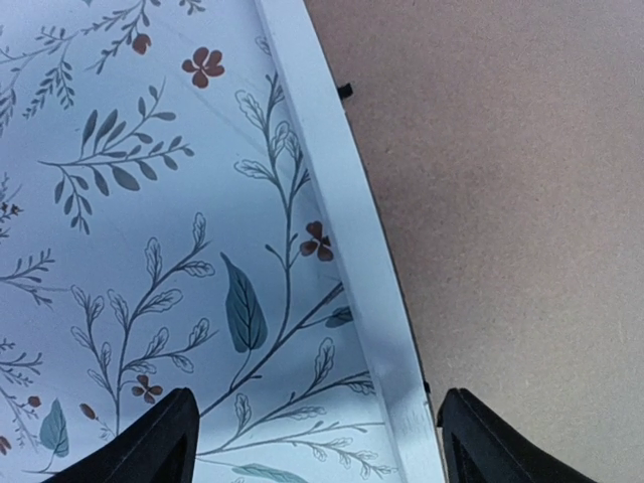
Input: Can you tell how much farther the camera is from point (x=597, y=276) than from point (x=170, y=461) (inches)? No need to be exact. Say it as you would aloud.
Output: two inches
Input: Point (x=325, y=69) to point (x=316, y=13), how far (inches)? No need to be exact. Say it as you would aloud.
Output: one inch
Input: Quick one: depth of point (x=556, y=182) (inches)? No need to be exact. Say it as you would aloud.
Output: five inches
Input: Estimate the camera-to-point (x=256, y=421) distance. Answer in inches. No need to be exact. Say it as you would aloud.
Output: five inches
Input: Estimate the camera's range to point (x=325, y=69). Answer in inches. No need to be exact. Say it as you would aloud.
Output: four inches
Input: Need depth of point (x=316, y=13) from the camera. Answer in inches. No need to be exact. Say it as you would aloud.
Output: four inches
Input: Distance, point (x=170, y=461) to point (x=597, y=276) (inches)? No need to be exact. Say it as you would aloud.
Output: seven inches
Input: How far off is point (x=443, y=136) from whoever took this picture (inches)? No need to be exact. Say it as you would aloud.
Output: four inches
